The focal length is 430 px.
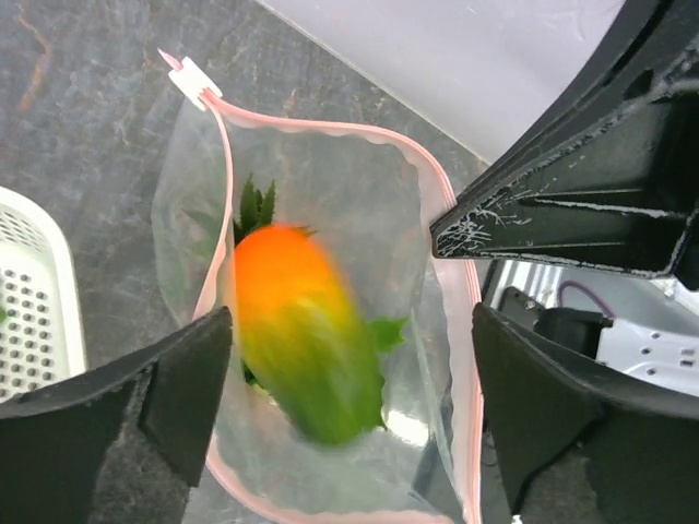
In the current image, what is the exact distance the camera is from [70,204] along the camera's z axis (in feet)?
1.35

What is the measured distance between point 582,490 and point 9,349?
44.0 centimetres

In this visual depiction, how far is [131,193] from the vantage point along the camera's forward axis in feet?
1.43

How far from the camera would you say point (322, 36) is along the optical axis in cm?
57.5

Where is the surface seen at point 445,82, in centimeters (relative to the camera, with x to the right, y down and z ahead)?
(12.2, -24.7, 58.0)

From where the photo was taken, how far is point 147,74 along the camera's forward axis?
474 millimetres

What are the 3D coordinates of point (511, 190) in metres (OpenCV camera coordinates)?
(0.053, -0.025, 0.145)

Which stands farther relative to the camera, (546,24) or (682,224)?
(546,24)

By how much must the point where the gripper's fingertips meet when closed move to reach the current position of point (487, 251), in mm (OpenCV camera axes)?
(51, -23, 11)

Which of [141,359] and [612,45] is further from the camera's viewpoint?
[612,45]

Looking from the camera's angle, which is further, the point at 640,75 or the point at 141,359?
the point at 640,75

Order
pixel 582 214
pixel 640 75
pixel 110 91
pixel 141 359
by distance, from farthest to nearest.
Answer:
pixel 110 91
pixel 582 214
pixel 640 75
pixel 141 359

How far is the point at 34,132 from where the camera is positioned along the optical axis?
0.42 metres

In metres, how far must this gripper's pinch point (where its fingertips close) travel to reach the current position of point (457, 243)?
0.05

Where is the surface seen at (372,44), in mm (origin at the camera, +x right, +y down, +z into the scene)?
(23, -296, 575)

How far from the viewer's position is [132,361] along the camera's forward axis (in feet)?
0.32

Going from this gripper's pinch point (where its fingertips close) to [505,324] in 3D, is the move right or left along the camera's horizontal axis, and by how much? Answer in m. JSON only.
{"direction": "right", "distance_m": 0.044}

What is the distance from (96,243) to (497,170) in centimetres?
39.7

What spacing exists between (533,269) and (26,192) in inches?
23.58

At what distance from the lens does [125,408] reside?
3.18 inches

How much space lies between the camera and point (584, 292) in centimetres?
62.3

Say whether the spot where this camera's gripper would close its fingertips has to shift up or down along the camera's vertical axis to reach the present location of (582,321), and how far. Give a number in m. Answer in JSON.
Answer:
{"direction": "down", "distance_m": 0.038}

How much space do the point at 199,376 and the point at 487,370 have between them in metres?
0.09

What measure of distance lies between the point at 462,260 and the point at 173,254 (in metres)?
0.34

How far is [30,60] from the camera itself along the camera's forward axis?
433mm

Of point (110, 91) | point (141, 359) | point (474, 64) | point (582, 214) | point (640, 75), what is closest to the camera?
point (141, 359)

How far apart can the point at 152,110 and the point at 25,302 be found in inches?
9.15
